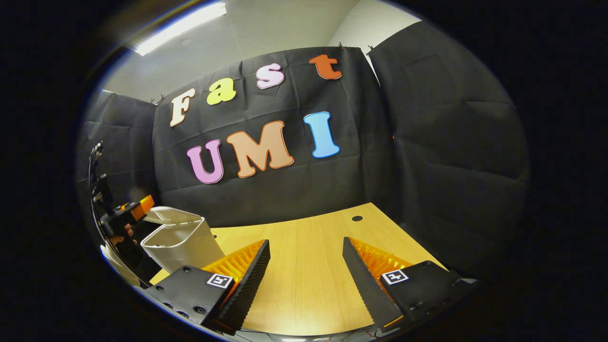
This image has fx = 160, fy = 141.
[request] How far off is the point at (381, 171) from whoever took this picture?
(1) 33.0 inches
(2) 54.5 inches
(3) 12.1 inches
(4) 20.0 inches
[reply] 1
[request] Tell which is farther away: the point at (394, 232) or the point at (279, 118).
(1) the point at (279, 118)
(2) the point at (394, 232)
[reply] 1
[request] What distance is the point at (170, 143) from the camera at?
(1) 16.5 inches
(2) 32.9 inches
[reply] 2
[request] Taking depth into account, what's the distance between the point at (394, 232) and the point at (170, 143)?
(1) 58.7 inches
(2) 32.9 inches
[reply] 1
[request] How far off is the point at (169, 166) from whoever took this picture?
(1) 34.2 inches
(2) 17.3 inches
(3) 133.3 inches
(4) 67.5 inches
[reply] 1
